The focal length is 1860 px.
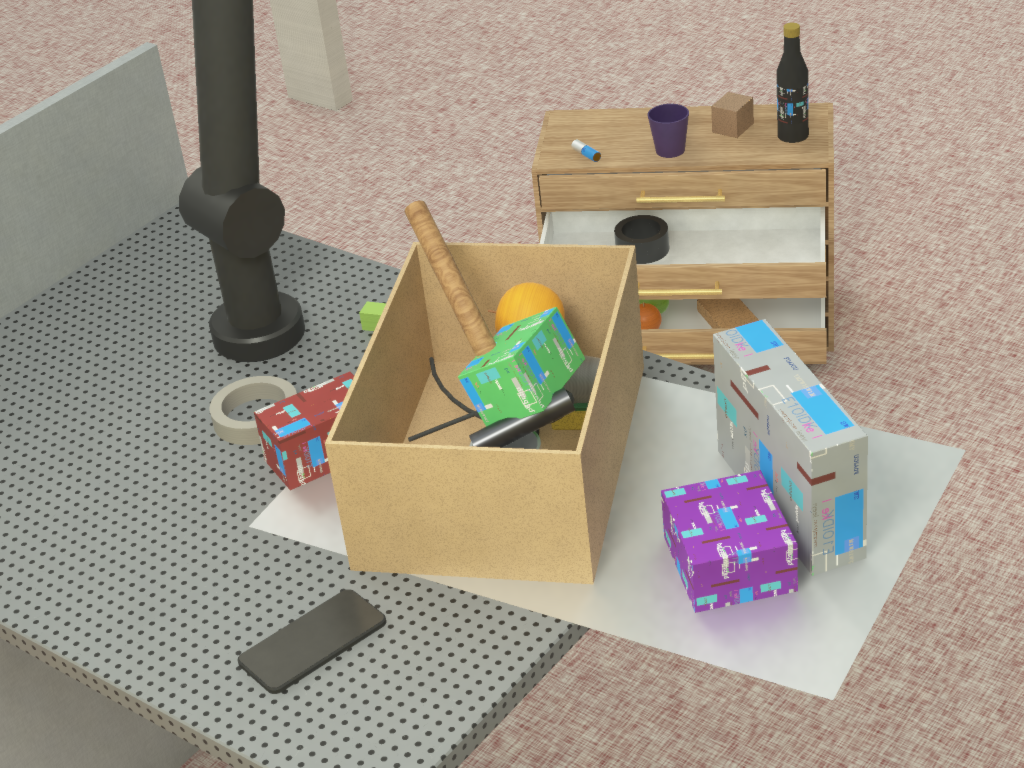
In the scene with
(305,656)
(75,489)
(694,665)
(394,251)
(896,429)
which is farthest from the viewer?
(394,251)

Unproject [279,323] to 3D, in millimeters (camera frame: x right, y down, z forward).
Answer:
(-287, -75, 2293)

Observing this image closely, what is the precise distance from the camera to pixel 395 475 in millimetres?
1866

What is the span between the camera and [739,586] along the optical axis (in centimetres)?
184.3

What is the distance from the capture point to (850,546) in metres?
1.87

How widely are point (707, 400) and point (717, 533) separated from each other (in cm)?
31.6

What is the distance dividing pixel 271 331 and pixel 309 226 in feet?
6.96

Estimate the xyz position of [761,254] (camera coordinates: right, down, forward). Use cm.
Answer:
(48.1, -25.0, 358.0)

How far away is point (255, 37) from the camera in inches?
206.92

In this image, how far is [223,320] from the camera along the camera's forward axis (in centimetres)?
231.1

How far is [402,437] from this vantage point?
211.9cm

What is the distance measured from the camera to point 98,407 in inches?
88.47

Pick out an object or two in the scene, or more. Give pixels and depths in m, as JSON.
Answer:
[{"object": "box", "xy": [793, 443], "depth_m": 1.824}]

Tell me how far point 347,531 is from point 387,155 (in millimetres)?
2788

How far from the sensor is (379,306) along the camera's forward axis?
2315mm

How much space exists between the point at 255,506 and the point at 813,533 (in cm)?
62.3

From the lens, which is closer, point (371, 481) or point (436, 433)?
point (371, 481)

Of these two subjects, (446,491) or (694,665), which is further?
(694,665)
